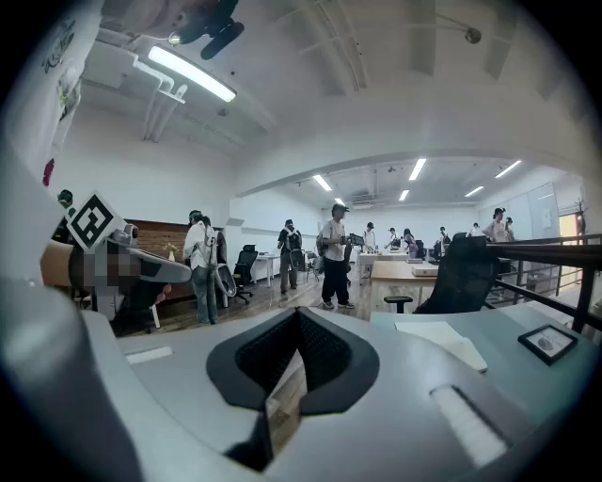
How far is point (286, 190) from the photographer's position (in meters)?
4.29

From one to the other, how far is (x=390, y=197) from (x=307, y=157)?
450.3 centimetres

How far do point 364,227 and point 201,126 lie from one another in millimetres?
5739

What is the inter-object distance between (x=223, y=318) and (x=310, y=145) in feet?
9.48

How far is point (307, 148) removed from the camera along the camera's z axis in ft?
6.46

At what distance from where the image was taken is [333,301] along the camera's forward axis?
2393 mm

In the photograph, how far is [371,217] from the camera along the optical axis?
525.6 centimetres

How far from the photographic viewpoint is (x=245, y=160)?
2.66m

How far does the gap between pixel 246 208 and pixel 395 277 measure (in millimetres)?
3106

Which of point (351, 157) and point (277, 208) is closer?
point (351, 157)

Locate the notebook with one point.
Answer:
(442, 340)

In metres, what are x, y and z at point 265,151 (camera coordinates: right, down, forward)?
(-0.630, -1.625, 2.377)

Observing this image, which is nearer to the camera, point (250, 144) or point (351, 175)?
point (250, 144)

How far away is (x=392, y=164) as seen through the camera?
3.39 meters

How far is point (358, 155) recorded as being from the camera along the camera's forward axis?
1620mm

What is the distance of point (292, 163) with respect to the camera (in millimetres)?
2102

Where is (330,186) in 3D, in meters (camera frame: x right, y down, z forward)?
(0.933, -1.532, 4.061)

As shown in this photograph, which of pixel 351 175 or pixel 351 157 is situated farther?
pixel 351 175
